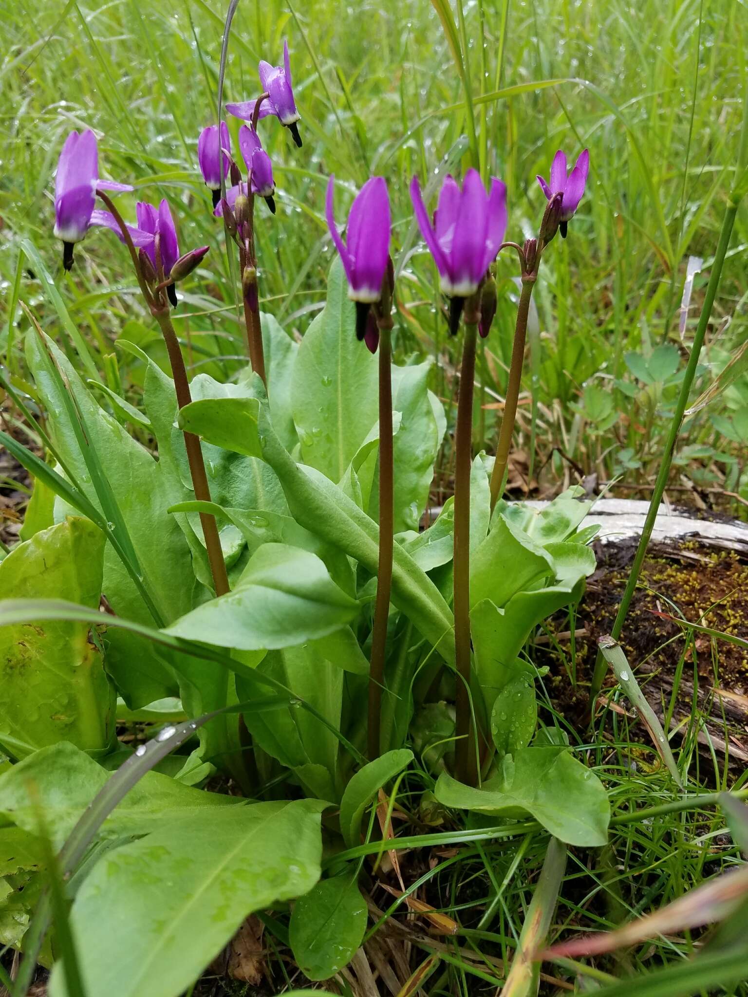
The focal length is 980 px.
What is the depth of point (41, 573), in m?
0.178
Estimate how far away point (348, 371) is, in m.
0.222
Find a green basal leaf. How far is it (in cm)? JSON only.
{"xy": [140, 522], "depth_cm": 19.8}
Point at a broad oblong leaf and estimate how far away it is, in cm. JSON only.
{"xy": [337, 523], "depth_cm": 16.9}
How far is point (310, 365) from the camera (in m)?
0.222
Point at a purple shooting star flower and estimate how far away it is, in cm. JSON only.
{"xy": [363, 244], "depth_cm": 13.9}
